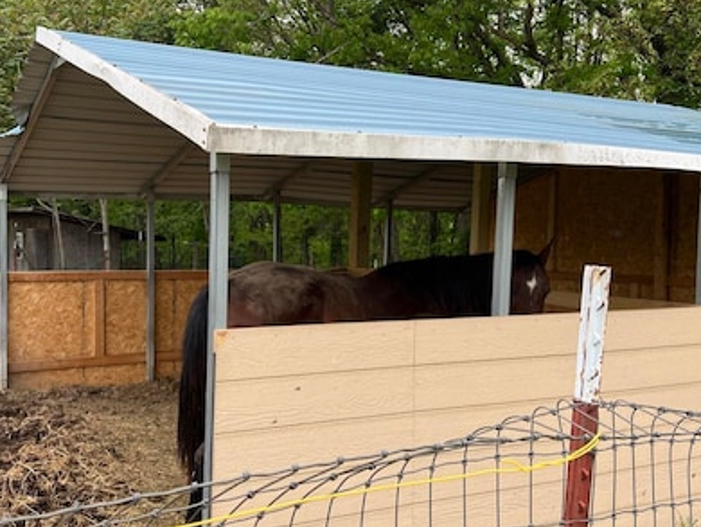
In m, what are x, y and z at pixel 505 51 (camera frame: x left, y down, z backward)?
(-3.22, -4.40, -16.33)

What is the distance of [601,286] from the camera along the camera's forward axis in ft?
7.17

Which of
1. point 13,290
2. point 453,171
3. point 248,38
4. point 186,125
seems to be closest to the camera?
point 186,125

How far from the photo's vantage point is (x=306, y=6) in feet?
52.5

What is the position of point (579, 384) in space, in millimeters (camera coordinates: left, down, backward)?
(-646, 341, -2217)

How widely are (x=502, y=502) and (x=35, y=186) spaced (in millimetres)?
5810

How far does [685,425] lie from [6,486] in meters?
3.80

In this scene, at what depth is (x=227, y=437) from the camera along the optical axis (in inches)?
117

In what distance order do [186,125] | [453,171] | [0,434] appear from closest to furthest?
[186,125], [0,434], [453,171]

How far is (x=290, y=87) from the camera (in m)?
4.50

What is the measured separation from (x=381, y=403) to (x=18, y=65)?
13.9 meters

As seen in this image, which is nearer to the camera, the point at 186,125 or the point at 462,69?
the point at 186,125

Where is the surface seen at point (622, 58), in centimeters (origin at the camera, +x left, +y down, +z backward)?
(-461, -347, -1342)

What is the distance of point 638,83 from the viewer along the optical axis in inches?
525

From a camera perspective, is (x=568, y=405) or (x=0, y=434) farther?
(x=0, y=434)

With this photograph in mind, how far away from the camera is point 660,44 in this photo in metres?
13.8

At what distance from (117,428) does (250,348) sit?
357 cm

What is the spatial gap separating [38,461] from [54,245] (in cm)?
1352

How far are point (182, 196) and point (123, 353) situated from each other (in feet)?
5.99

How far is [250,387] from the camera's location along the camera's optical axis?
118 inches

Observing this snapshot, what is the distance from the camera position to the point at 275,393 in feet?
10.0

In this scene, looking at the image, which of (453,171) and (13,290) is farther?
(453,171)

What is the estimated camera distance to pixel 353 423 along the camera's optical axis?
3279 millimetres
